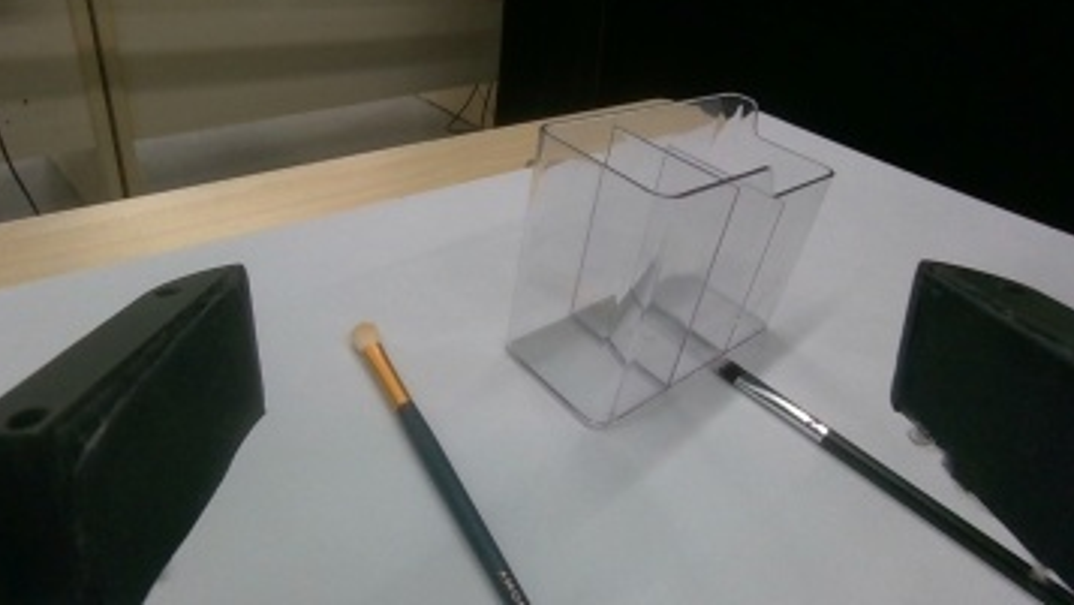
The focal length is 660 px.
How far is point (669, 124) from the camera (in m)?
0.28
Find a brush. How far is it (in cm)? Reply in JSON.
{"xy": [431, 462], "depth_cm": 22.0}
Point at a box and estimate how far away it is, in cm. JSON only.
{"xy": [657, 251], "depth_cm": 21.2}
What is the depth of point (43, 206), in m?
1.39
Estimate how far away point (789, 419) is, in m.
0.27
